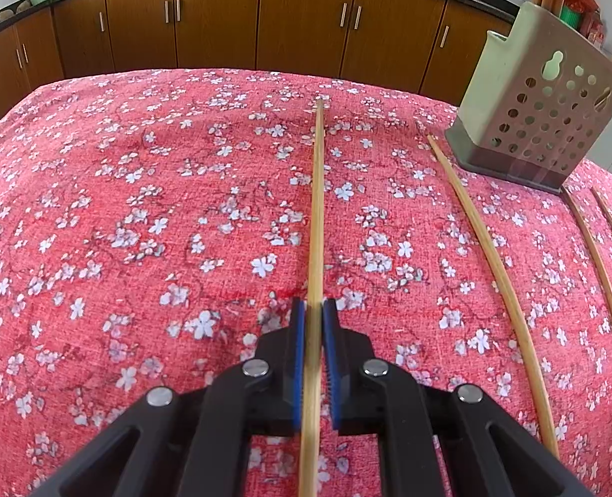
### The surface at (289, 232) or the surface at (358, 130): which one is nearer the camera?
The surface at (289, 232).

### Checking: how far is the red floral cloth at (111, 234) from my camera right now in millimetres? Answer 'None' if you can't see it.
About 139 mm.

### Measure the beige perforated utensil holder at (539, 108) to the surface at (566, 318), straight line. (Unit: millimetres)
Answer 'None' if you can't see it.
About 148 mm.

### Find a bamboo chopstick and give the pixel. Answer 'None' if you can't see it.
(318, 208)

